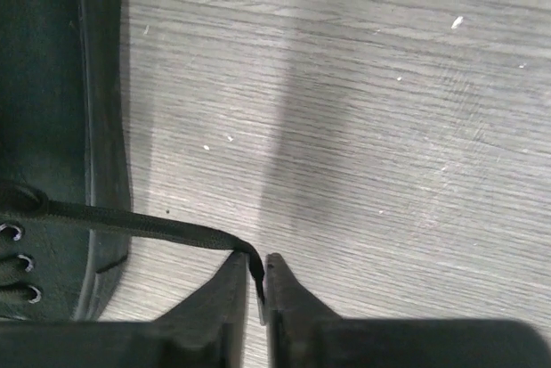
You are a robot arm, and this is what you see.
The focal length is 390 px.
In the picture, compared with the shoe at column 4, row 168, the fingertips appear lower.
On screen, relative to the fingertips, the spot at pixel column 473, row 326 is lower.
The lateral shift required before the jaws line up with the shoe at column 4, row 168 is 0.090 metres left.
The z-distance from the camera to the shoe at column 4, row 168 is 0.137 metres.
